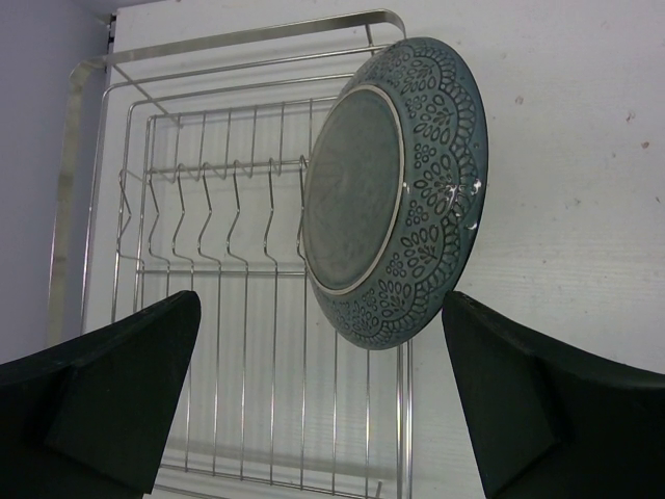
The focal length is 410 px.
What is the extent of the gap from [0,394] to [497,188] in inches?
14.31

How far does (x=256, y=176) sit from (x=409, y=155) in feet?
0.809

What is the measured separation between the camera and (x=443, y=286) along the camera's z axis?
207 millimetres

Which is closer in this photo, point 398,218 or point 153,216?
point 398,218

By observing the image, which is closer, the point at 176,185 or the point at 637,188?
the point at 637,188

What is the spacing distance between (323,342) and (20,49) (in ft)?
1.472

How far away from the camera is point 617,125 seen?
13.28 inches

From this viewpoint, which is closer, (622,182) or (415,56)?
(415,56)

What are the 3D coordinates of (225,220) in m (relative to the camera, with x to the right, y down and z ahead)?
(-0.116, -0.036, 0.431)

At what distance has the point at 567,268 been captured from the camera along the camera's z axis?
336 millimetres

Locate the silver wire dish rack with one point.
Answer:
(208,312)

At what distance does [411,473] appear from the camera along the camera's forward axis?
353 millimetres

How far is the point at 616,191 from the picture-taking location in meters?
0.332

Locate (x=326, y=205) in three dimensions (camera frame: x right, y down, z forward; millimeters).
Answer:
(-6, -37, 301)

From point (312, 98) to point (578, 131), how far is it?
0.248 metres

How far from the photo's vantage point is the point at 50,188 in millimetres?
468

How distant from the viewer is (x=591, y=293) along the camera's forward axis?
32.9 centimetres

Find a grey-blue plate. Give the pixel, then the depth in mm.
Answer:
(395,192), 224 mm

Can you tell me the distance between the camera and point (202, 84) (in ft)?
1.506
